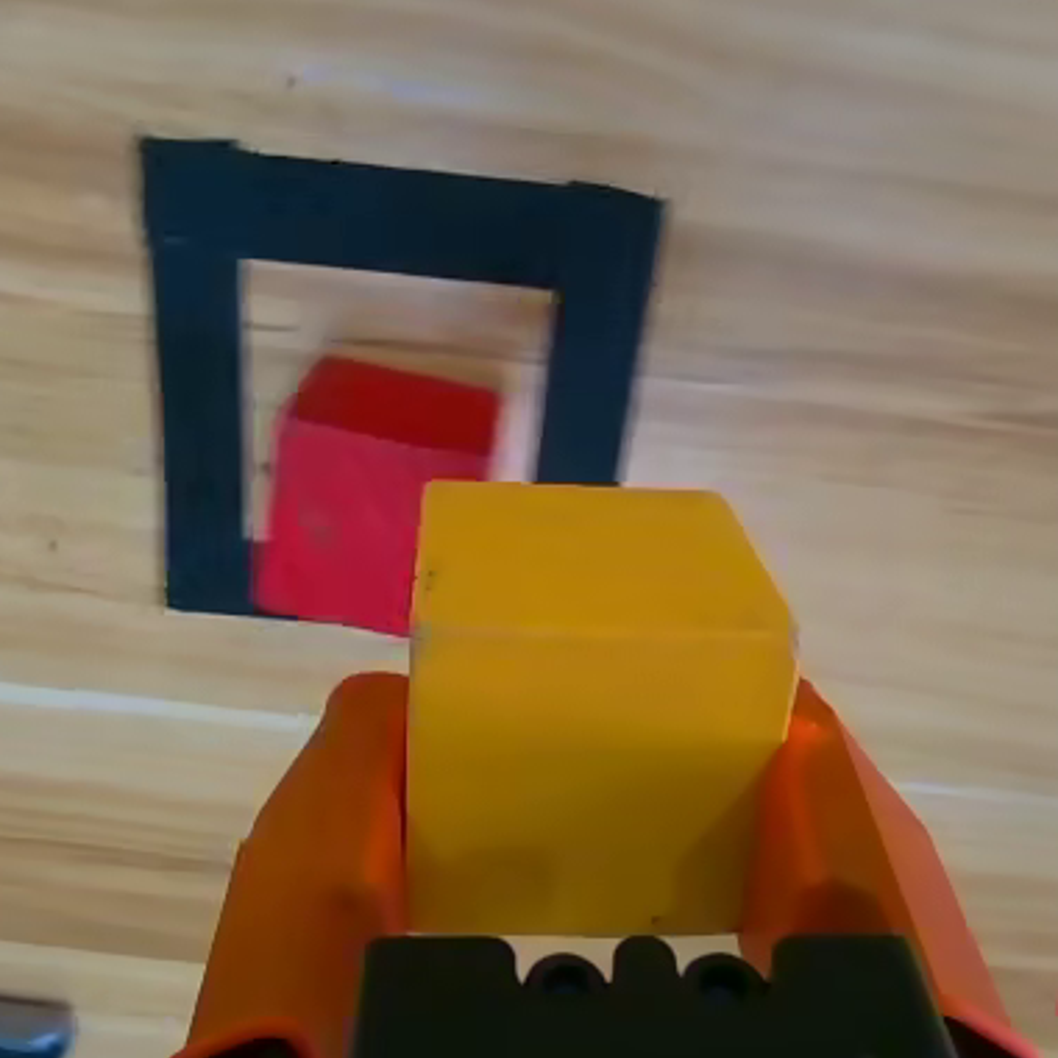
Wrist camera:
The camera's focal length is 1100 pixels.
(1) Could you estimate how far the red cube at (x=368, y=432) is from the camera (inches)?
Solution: 7.7 inches
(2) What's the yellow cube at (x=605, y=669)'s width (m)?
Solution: 0.041 metres
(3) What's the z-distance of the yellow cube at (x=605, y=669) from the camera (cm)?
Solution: 11.5 centimetres
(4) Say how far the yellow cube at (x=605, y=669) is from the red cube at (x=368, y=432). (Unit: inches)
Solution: 3.8 inches
